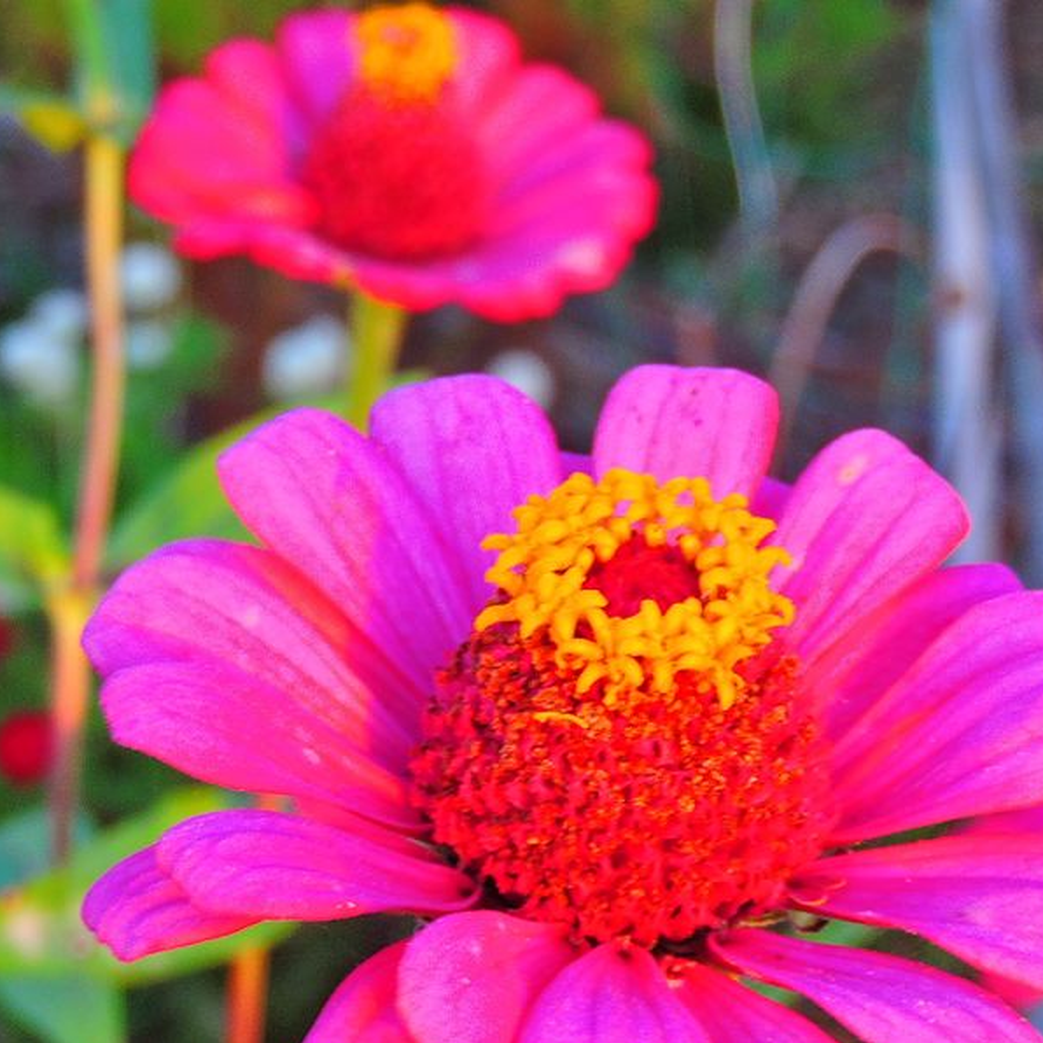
distance from camera to the pink zinnia flower located at x=622, y=770: 17cm.
camera range to pixel x=280, y=602: 18cm.
the magenta petal located at x=998, y=903 depth value: 16cm.
